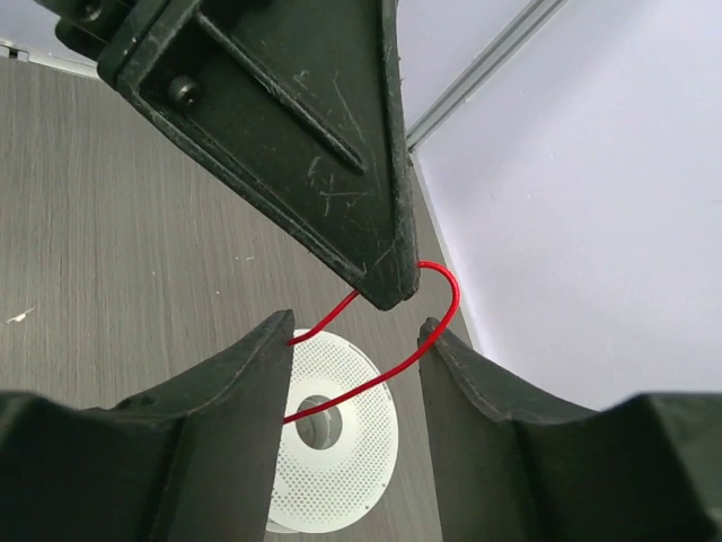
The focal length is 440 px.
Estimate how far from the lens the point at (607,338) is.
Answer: 59.9 cm
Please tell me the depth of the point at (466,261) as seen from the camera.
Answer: 80.0 cm
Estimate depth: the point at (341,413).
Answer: 46.7 cm
